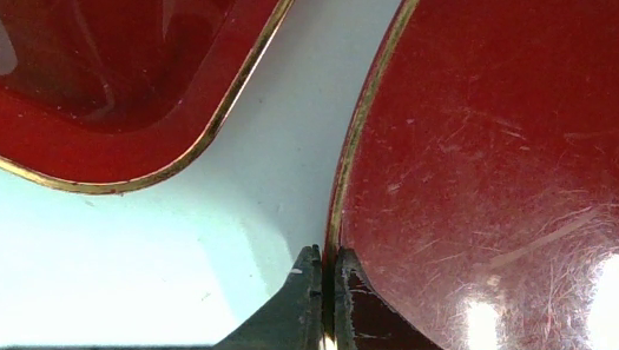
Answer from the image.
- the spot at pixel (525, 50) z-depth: 135mm
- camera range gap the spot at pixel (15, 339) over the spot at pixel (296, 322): 62mm
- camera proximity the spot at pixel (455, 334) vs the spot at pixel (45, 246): The spot at pixel (45, 246)
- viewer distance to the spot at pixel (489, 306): 167mm
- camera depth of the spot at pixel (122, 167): 122mm
